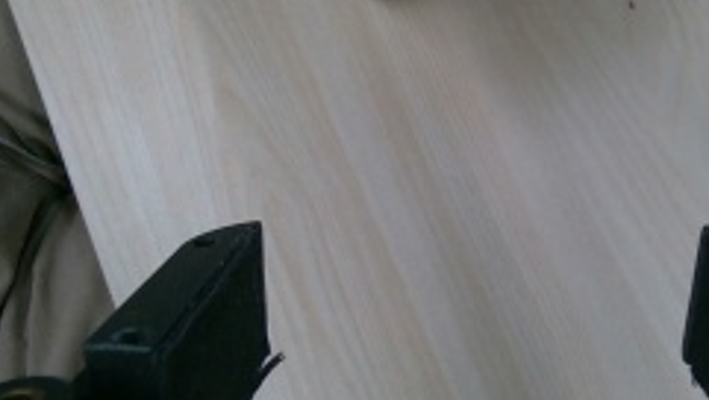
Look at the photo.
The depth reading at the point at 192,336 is 7.5 centimeters.
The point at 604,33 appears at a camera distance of 26.2 centimeters.
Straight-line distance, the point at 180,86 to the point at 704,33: 22.0 centimeters.
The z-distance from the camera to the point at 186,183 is 25.9 centimeters.
